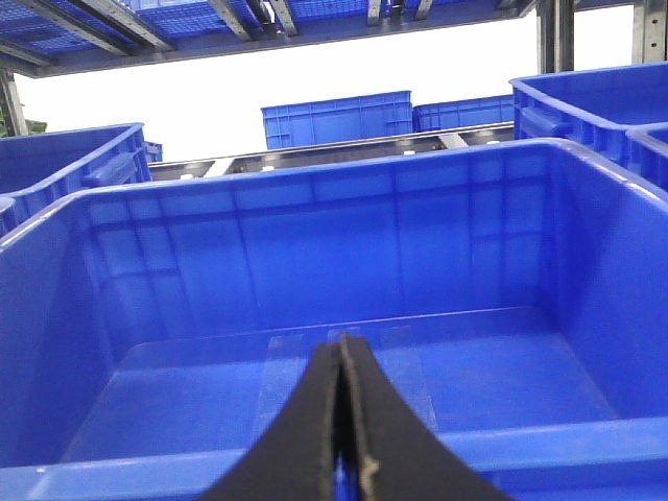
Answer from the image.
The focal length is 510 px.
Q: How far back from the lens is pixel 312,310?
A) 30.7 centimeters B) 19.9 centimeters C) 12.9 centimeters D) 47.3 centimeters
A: D
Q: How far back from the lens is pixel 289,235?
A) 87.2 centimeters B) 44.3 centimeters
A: B
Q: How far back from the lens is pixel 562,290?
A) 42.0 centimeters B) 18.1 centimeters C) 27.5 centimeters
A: A
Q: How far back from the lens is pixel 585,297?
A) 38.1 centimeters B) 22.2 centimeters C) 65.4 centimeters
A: A
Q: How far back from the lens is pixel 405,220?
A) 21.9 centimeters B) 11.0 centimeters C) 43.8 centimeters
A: C
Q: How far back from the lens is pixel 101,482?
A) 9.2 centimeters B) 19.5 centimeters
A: B
